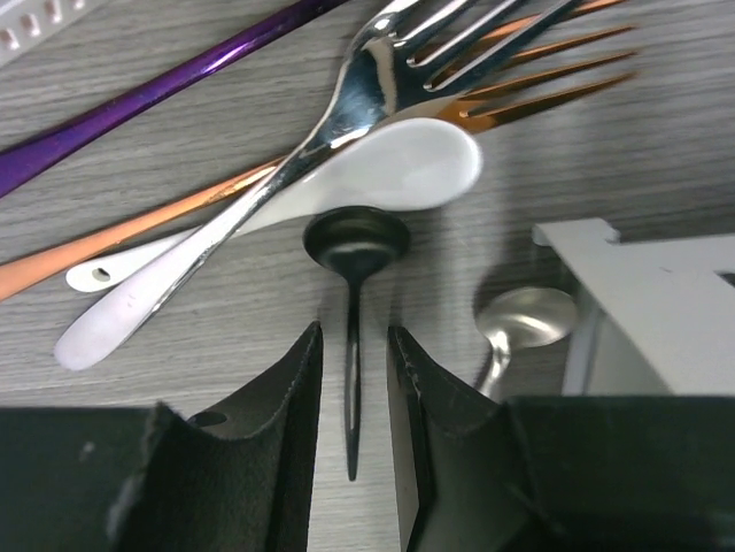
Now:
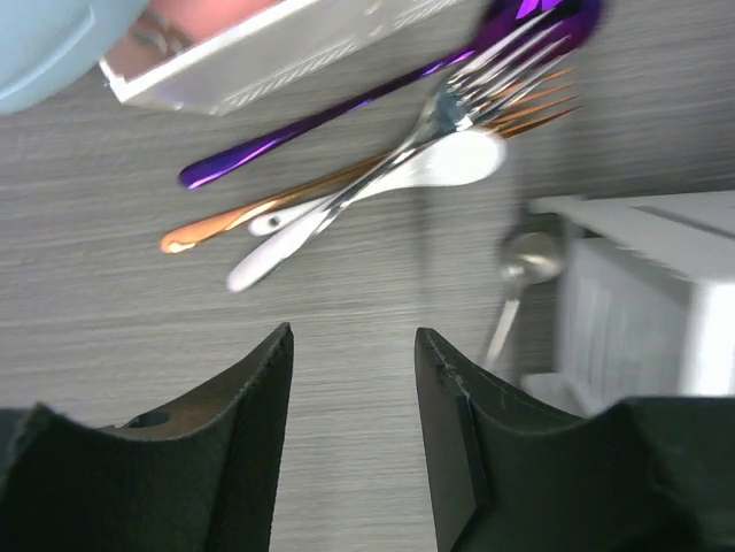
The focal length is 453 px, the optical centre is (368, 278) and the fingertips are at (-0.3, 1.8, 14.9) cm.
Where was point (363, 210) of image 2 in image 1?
[252, 248]
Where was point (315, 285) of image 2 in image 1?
[194, 354]
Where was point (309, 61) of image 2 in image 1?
out of view
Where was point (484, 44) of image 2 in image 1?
out of view
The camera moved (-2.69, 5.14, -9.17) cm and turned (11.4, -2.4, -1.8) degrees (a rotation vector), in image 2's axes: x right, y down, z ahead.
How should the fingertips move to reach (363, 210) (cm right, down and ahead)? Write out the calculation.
In image 1: (252, 248)
Lens distortion: small
Corrected for the turn = (252, 248) rotated by (-11.4, 2.4, 1.8) degrees = (271, 335)
Disparity in y = 335 − 210 = 125 px
Pixels from centre = 335 − 278 = 57 px
Depth = (focal length × move down − pixels from centre × move ahead) / disparity = (453 × 5.14 − 57 × (-9.17)) / 125 = (2328.42 − (-522.69)) / 125 = 2851.11 / 125 = 22.8 cm
Right of the camera = (x − centre x) × depth / focal length = (363 − 368) × 22.8 / 453 = -0.3 cm
Down from the camera = (y − centre y) × depth / focal length = (210 − 278) × 22.8 / 453 = -3.4 cm
Offset = (right, down, depth) − fingertips = (-0.3, -3.4, 22.8) − (-0.3, 1.8, 14.9) = (0.0, -5.2, 7.9) cm
Is that point where the fingertips would close? no
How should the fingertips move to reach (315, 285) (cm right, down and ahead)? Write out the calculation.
In image 1: (194, 354)
Lens distortion: small
Corrected for the turn = (194, 354) rotated by (-11.4, 2.4, 1.8) degrees = (203, 444)
Disparity in y = 444 − 285 = 159 px
Pixels from centre = 444 − 278 = 166 px
Depth = (focal length × move down − pixels from centre × move ahead) / disparity = (453 × 5.14 − 166 × (-9.17)) / 159 = (2328.42 − (-1522.22)) / 159 = 3850.64 / 159 = 24.2 cm
Right of the camera = (x − centre x) × depth / focal length = (315 − 368) × 24.2 / 453 = -2.8 cm
Down from the camera = (y − centre y) × depth / focal length = (285 − 278) × 24.2 / 453 = 0.4 cm
Offset = (right, down, depth) − fingertips = (-2.8, 0.4, 24.2) − (-0.3, 1.8, 14.9) = (-2.5, -1.4, 9.3) cm
Is that point where the fingertips would close? no
